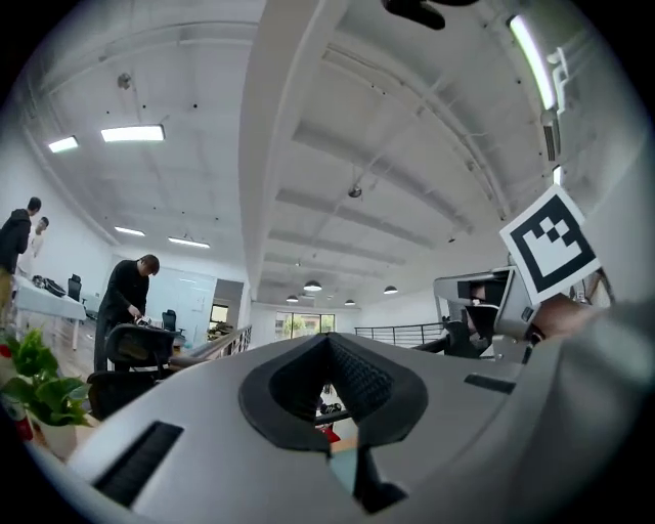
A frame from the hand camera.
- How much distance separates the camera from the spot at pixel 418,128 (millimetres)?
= 1744
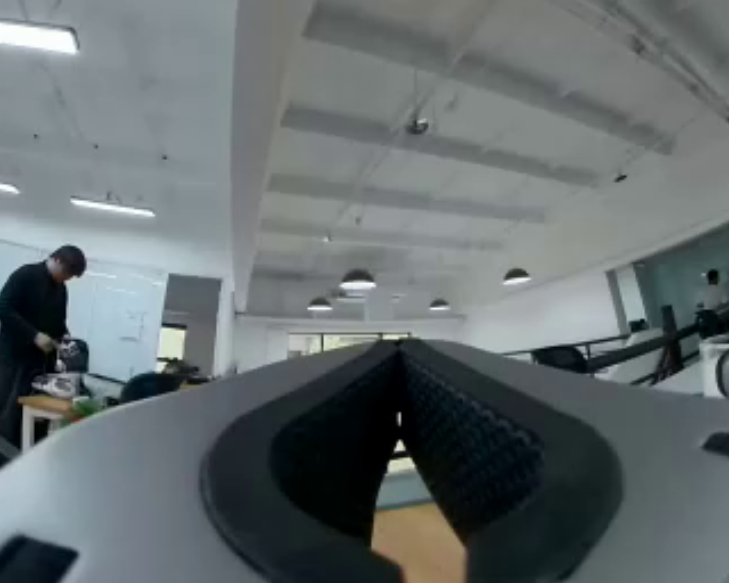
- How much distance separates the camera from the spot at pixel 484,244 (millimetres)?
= 8129
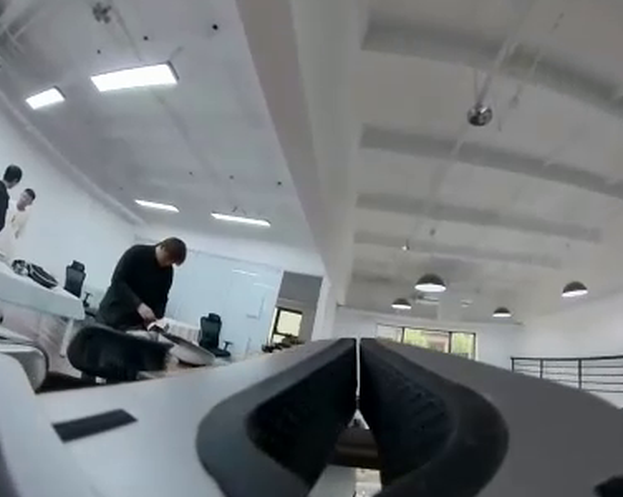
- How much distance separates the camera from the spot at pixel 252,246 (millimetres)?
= 5998
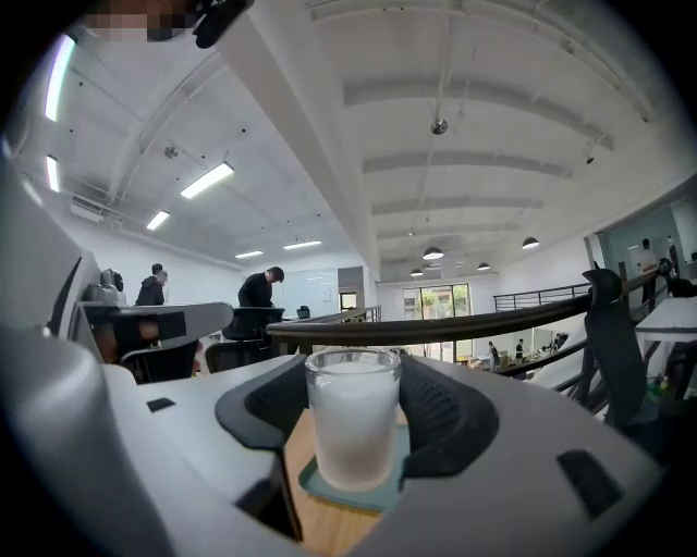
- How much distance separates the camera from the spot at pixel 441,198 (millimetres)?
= 4015
